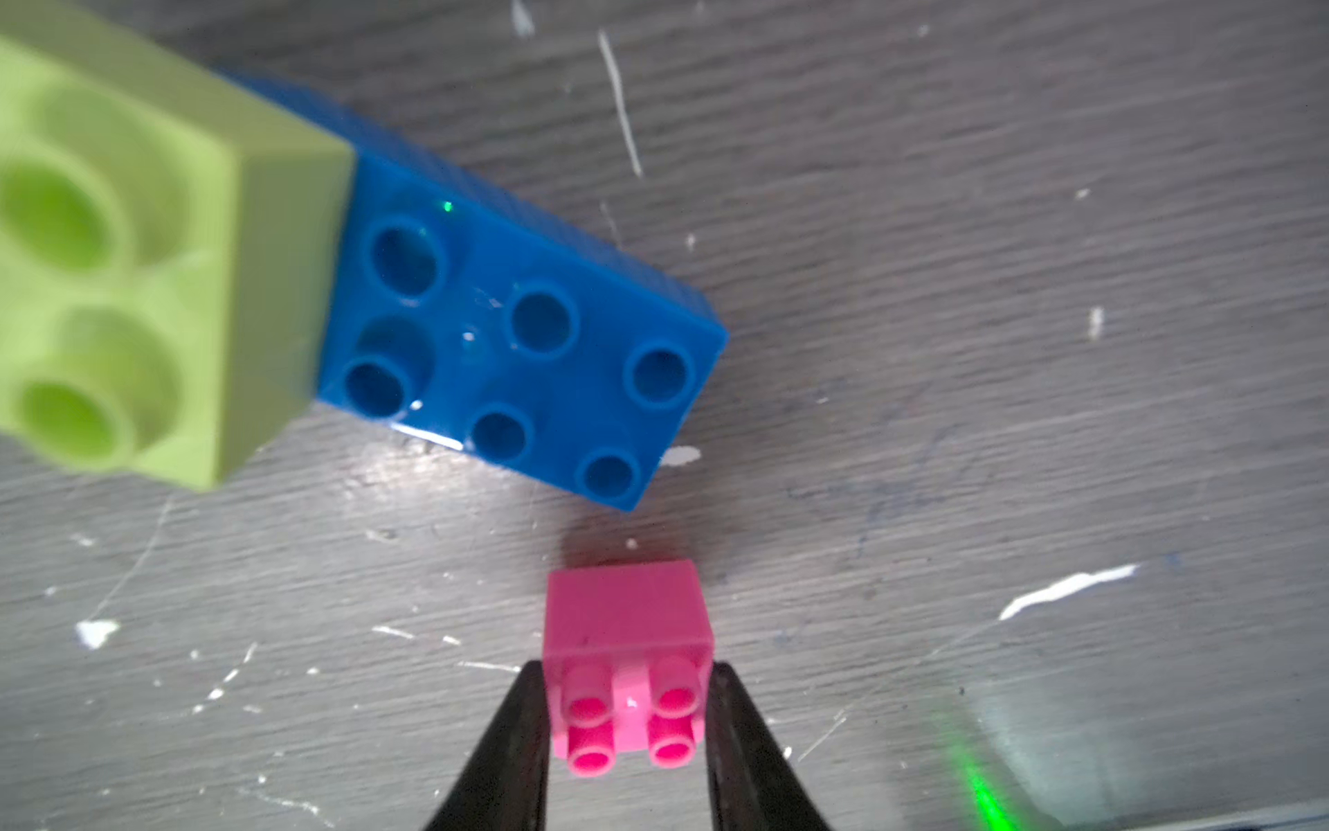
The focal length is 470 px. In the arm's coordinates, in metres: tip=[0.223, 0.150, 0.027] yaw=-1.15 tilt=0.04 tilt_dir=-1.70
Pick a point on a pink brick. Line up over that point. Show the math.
Pink brick: pixel (624, 618)
Spot straight below the gripper: (643, 685)
Offset right in the picture ~ -0.003 m
Offset up in the picture ~ 0.012 m
Picture right, in the arm's axes = (cos(yaw), sin(yaw)) = (cos(-1.15), sin(-1.15)) = (0.408, -0.913)
Picture up, in the arm's axes = (-sin(yaw), cos(yaw)) = (0.913, 0.408)
Move = offset right * picture right + offset up * picture up = -0.003 * (0.408, -0.913) + 0.012 * (0.913, 0.408) = (0.010, 0.008) m
Target = tip + move = (0.223, 0.150) + (0.010, 0.008) = (0.233, 0.158) m
Distance to move = sqrt(0.010**2 + 0.008**2) = 0.013 m
Lined up to begin with (within 0.02 m)? 0.013 < 0.02, so yes
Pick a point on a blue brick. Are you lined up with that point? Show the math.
Blue brick: pixel (517, 337)
Spot straight below the gripper: (643, 685)
Offset right in the picture ~ -0.016 m
Offset up in the picture ~ 0.071 m
Picture right, in the arm's axes = (cos(yaw), sin(yaw)) = (cos(-1.15), sin(-1.15)) = (0.408, -0.913)
Picture up, in the arm's axes = (-sin(yaw), cos(yaw)) = (0.913, 0.408)
Move = offset right * picture right + offset up * picture up = -0.016 * (0.408, -0.913) + 0.071 * (0.913, 0.408) = (0.058, 0.044) m
Target = tip + move = (0.223, 0.150) + (0.058, 0.044) = (0.281, 0.194) m
Distance to move = sqrt(0.058**2 + 0.044**2) = 0.073 m
Lined up (within 0.02 m)? 0.073 >= 0.02, so no
